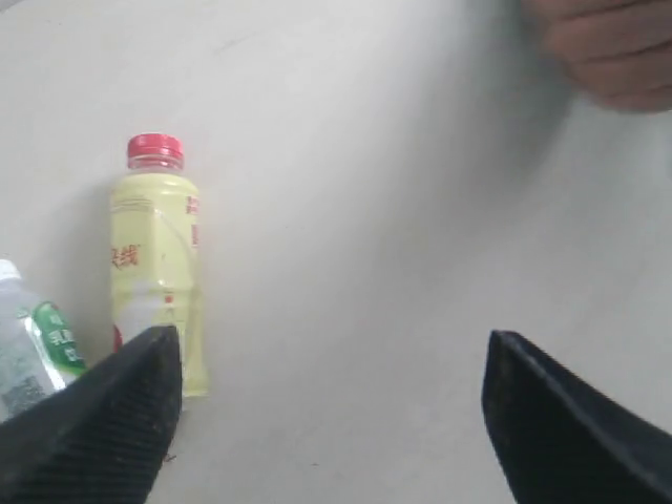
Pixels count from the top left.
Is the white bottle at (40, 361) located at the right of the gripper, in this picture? no
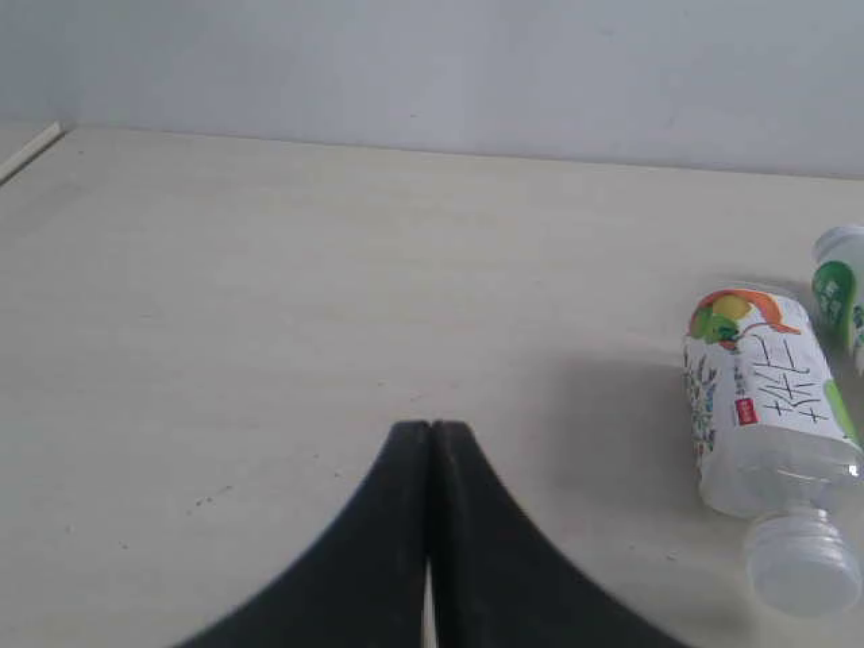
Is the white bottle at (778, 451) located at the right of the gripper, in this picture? yes
